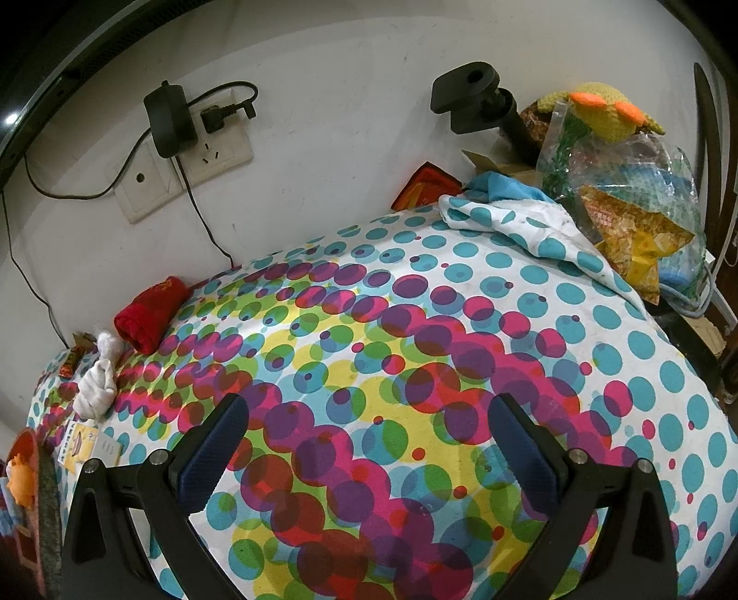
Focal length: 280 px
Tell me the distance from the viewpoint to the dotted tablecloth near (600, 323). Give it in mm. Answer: 149 mm
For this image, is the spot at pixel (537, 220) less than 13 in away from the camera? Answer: Yes
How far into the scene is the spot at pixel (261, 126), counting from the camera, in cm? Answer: 22.9 cm
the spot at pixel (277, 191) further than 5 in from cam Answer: Yes
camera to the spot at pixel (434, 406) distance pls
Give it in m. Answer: 0.145 m
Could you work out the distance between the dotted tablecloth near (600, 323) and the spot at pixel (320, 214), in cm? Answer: 29.6 cm
